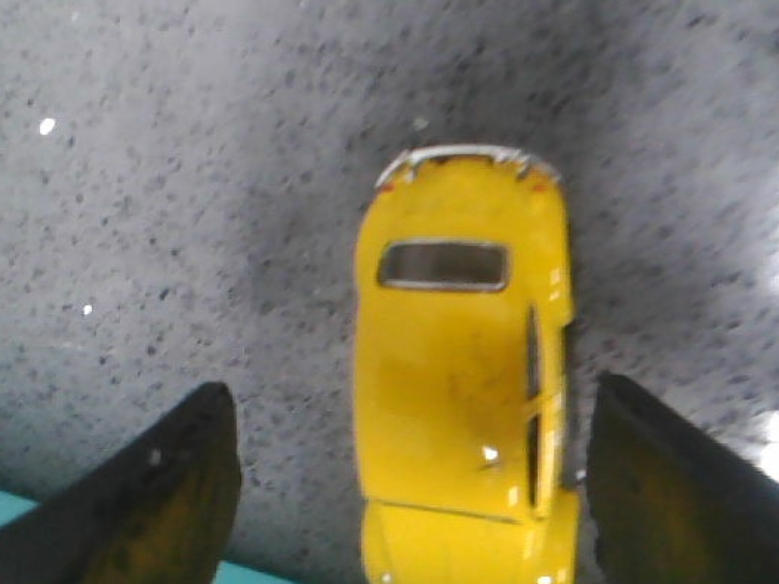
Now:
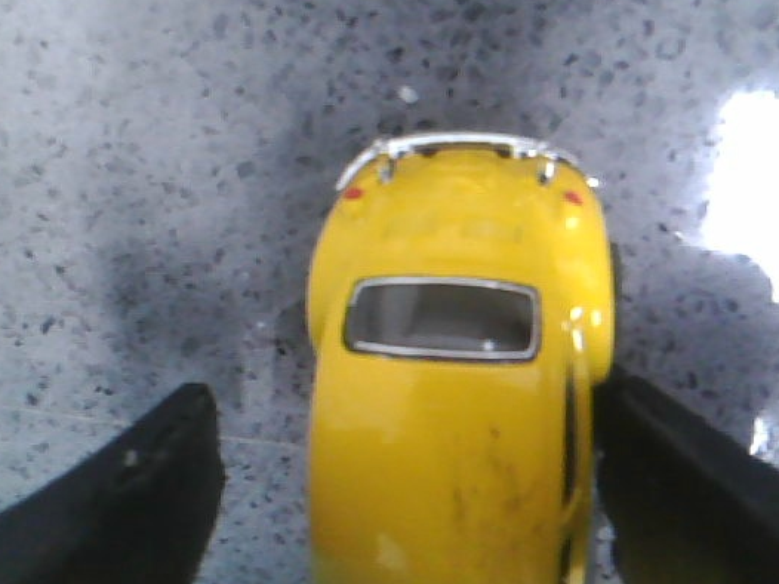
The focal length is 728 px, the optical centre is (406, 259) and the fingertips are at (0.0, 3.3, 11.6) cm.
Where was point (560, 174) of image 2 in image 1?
[530, 175]
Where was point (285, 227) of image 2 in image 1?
[334, 218]
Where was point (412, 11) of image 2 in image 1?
[421, 66]
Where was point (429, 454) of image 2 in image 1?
[432, 351]
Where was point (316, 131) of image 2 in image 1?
[356, 149]
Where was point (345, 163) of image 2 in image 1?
[381, 169]
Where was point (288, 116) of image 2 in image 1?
[335, 140]
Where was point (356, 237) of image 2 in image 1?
[387, 216]
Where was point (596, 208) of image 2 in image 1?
[555, 196]
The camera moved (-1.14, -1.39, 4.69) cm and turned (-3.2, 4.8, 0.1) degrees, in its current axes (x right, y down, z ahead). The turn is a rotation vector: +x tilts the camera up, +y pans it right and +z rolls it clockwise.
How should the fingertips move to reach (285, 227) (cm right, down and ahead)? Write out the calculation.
Match in image 1: (334, 218)
Lens distortion: small
Corrected for the turn = (334, 218) rotated by (3.2, -4.8, -0.1) degrees = (271, 176)
Shift in y = 176 − 227 = -51 px
Pixels from centre = 176 − 259 = -83 px
Depth = (focal length × move down − pixels from centre × move ahead) / shift = (728 × (-1.39) − (-83) × 4.69) / (-51) = (-1011.92 − (-389.27)) / (-51) = -622.65 / (-51) = 12.2 cm
Right of the camera = (x − centre x) × depth / focal length = (285 − 406) × 12.2 / 728 = -2.0 cm
Down from the camera = (y − centre y) × depth / focal length = (227 − 259) × 12.2 / 728 = -0.5 cm
From the fingertips = (right, down, depth) − fingertips = (-2.0, -0.5, 12.2) − (0.0, 3.3, 11.6) = (-2.0, -3.8, 0.6) cm
Would the fingertips close on that exact spot? no
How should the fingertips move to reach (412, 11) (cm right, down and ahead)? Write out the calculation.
Match in image 1: (421, 66)
Lens distortion: small
Corrected for the turn = (421, 66) rotated by (3.2, -4.8, -0.1) degrees = (359, 21)
Shift in x = 359 − 412 = -53 px
Pixels from centre = 359 − 406 = -47 px
Depth = (focal length × move right − pixels from centre × move ahead) / shift = (728 × (-1.14) − (-47) × 4.69) / (-53) = (-829.92 − (-220.43)) / (-53) = -609.49 / (-53) = 11.5 cm
Right of the camera = (x − centre x) × depth / focal length = (412 − 406) × 11.5 / 728 = 0.1 cm
Down from the camera = (y − centre y) × depth / focal length = (11 − 259) × 11.5 / 728 = -3.9 cm
From the fingertips = (right, down, depth) − fingertips = (0.1, -3.9, 11.5) − (0.0, 3.3, 11.6) = (0.1, -7.2, -0.1) cm
Would the fingertips close on that exact spot? no
